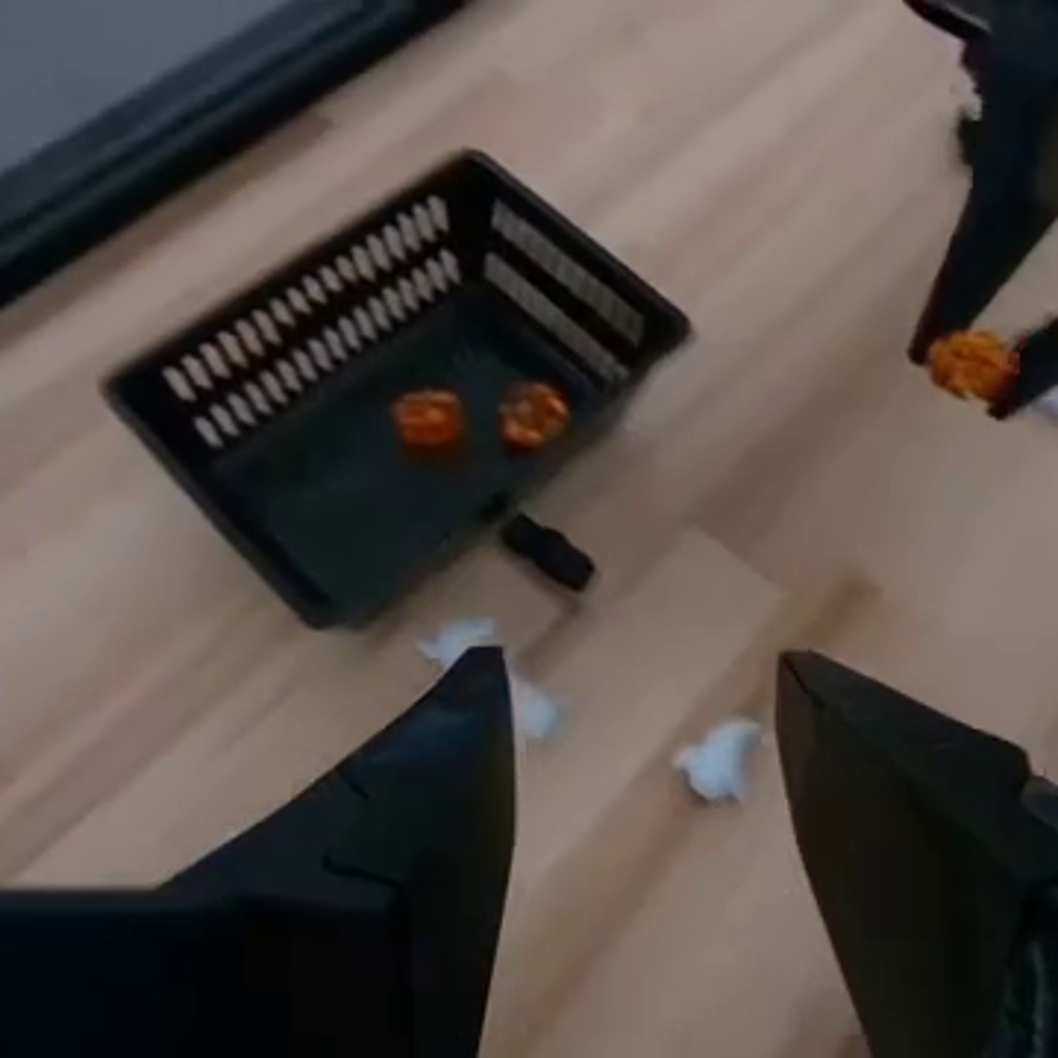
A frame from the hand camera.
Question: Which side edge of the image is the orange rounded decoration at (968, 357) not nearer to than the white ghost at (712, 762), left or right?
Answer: Left

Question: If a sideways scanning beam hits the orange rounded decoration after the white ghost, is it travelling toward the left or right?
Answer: Right

